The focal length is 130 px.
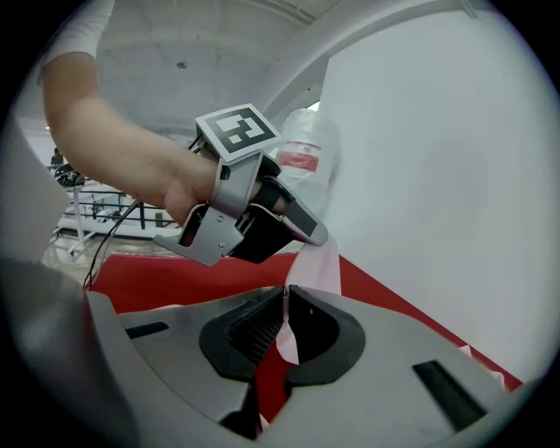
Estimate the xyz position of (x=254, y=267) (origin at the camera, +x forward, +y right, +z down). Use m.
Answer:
(0.347, -0.086, 0.123)

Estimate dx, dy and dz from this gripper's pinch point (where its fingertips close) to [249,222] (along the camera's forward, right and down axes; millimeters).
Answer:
(34, -32, -53)

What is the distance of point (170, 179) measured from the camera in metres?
0.108

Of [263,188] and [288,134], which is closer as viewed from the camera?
[263,188]

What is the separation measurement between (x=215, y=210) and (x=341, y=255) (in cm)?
53.5

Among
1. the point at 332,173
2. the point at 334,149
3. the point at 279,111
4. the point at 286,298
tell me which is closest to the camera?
the point at 286,298

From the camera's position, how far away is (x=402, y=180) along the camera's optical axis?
1.110 ft

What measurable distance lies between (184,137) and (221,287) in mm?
6324

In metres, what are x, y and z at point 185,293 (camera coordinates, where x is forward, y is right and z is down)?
(0.204, -0.197, 0.140)

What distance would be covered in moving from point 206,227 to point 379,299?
43.7 centimetres

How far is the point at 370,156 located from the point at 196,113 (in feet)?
18.262

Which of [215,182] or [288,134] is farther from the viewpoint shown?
[288,134]

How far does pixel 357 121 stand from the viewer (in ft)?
1.560

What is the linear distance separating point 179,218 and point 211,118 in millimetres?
110

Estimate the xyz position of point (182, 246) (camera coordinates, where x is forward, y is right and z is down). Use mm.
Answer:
(107, -99, 23)

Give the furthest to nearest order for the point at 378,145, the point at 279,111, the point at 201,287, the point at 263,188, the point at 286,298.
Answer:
1. the point at 279,111
2. the point at 378,145
3. the point at 201,287
4. the point at 263,188
5. the point at 286,298

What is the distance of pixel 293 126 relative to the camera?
45.3 cm

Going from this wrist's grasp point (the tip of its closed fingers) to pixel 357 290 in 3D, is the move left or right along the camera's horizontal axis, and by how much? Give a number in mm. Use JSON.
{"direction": "right", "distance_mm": 211}

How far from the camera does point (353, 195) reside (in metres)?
0.504

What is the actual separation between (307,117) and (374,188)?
370 mm

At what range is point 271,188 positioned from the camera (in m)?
0.129

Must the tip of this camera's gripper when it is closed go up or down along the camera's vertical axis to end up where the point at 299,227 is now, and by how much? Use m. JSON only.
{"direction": "up", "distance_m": 0.048}

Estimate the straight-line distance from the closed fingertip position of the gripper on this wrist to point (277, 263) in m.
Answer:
0.292

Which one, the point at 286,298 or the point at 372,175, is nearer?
the point at 286,298

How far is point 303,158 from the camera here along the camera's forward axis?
450 millimetres

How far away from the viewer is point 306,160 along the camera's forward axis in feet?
1.479

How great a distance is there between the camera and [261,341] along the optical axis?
58 mm
